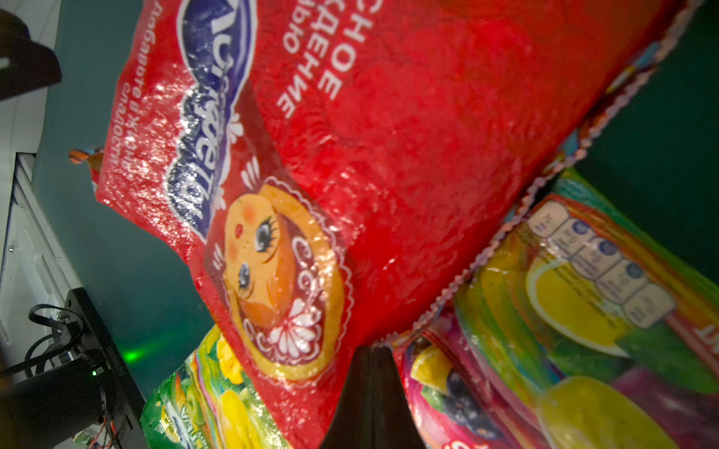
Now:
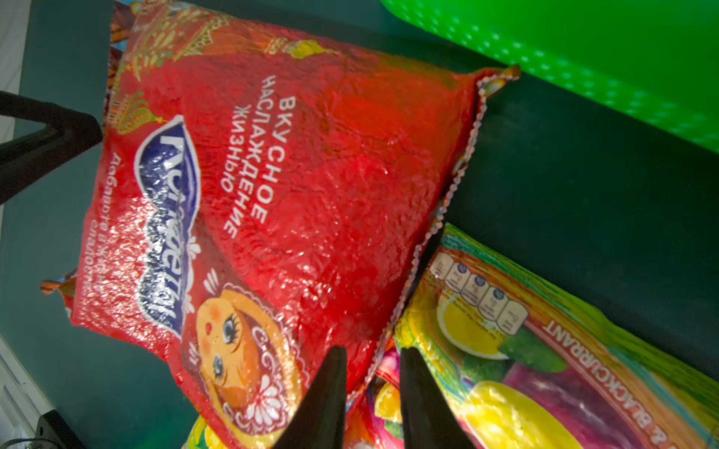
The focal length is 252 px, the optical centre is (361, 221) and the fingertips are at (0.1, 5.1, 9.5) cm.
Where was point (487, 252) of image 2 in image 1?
[620, 214]
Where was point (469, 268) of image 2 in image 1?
[593, 229]
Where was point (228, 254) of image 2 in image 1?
[278, 139]
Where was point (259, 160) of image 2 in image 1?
[343, 8]
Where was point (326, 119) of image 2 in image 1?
out of view
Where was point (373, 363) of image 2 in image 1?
[429, 311]
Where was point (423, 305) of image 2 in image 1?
[507, 264]
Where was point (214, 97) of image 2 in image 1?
out of view
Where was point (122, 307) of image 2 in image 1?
[148, 193]
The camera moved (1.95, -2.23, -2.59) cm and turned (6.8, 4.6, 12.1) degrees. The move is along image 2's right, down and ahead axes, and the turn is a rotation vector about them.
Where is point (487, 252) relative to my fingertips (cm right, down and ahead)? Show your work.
In image 1: (620, 214)
Lens distortion: small
Without the rotation = (620, 214) rotated by (-6.8, -4.6, -12.1) degrees = (576, 195)
Parallax in x = 576 - 487 = 89 px
Pixels from centre = 576 - 361 = 215 px
Depth = (focal length * move right - pixels from centre * move ahead) / parallax = (252 * 1.95 - 215 * (-2.59)) / 89 = (491.4 - (-556.85)) / 89 = 1048.25 / 89 = 11.8 cm
Right of the camera ~ 5.9 cm
Down from the camera ~ 1.3 cm
Offset = (right, down, depth) - fingertips = (5.9, 1.3, 11.8) - (0.1, 5.1, 9.5) = (5.8, -3.8, 2.3) cm
Would closing now pinch that exact spot? no
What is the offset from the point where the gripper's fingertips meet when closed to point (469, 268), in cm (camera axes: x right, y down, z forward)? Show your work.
In image 1: (593, 229)
Lens distortion: small
Without the rotation = (593, 229) rotated by (-6.8, -4.6, -12.1) degrees = (558, 214)
Parallax in x = 558 - 469 = 89 px
Pixels from centre = 558 - 361 = 197 px
Depth = (focal length * move right - pixels from centre * move ahead) / parallax = (252 * 1.95 - 197 * (-2.59)) / 89 = (491.4 - (-510.23)) / 89 = 1001.63 / 89 = 11.3 cm
Right of the camera ~ 4.8 cm
Down from the camera ~ 1.9 cm
Offset = (right, down, depth) - fingertips = (4.8, 1.9, 11.3) - (0.1, 5.1, 9.5) = (4.7, -3.2, 1.8) cm
Would closing now pinch that exact spot? no
